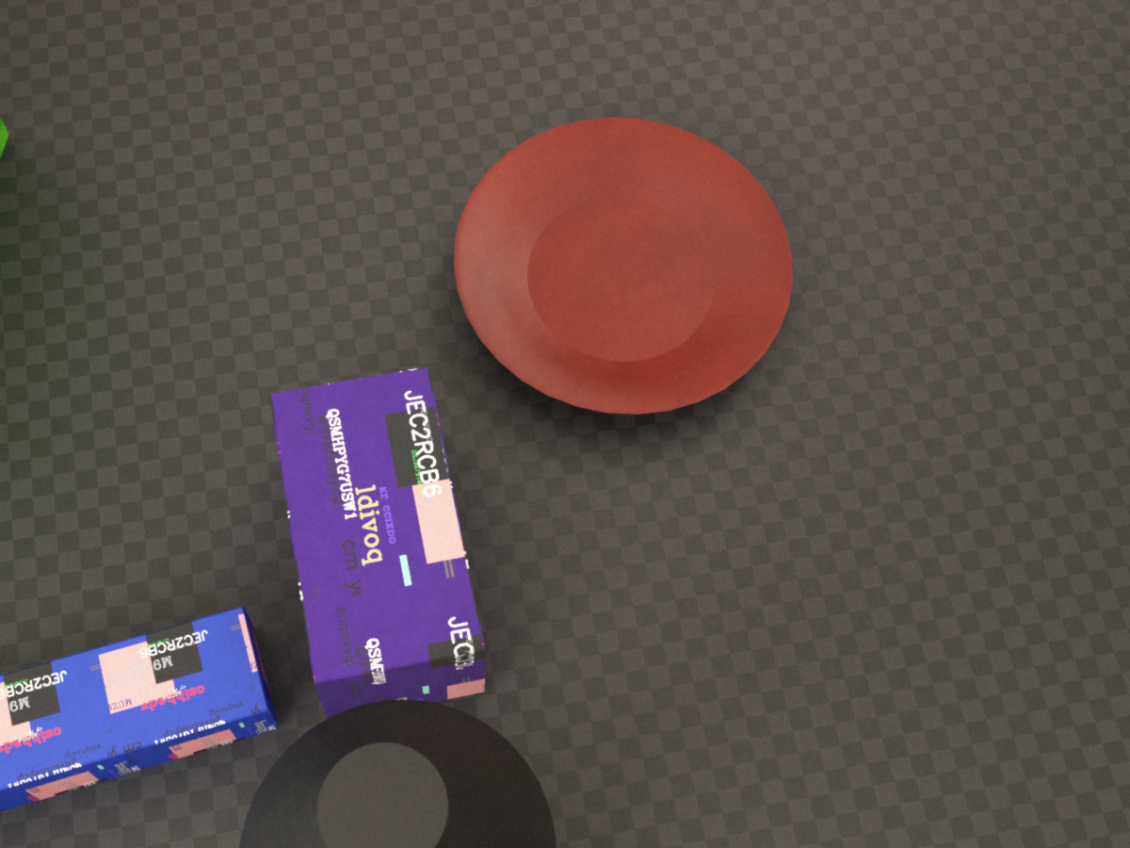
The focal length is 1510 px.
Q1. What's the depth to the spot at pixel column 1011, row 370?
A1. Somewhere near 75.3 cm.

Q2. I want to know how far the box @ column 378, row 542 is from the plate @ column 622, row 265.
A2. Estimated: 21.6 cm.

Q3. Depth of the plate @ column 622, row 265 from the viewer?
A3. Estimated at 76.1 cm.

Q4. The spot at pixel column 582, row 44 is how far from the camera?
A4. I'd say 81.9 cm.

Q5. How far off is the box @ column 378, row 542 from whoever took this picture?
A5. Estimated at 62.4 cm.

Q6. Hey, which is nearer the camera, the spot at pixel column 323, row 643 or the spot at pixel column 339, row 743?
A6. Closer: the spot at pixel column 339, row 743

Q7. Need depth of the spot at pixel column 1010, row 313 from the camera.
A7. 76.7 cm from the camera.

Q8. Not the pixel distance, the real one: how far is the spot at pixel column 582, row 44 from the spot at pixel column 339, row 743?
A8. Best guess: 51.2 cm.

